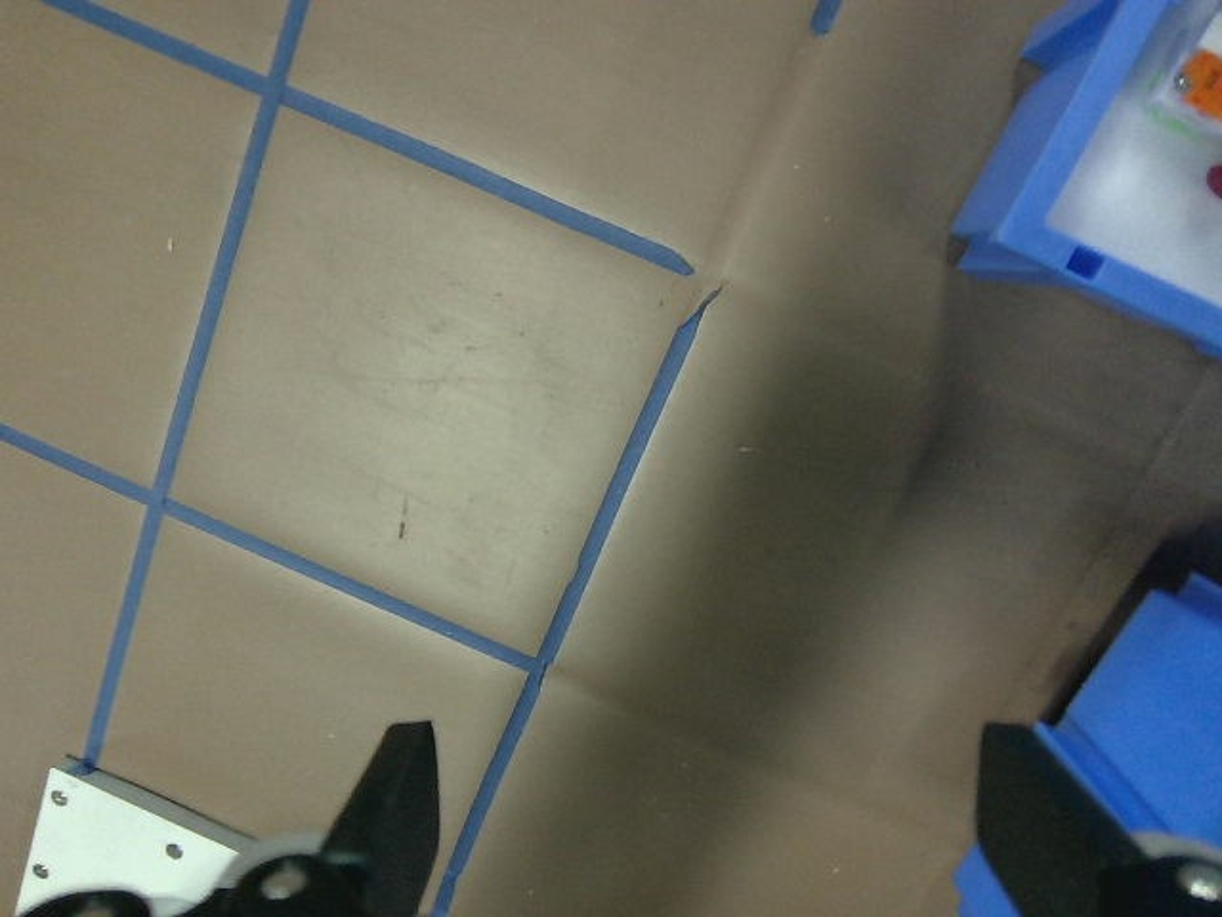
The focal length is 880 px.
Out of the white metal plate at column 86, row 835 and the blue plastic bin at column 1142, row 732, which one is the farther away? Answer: the white metal plate
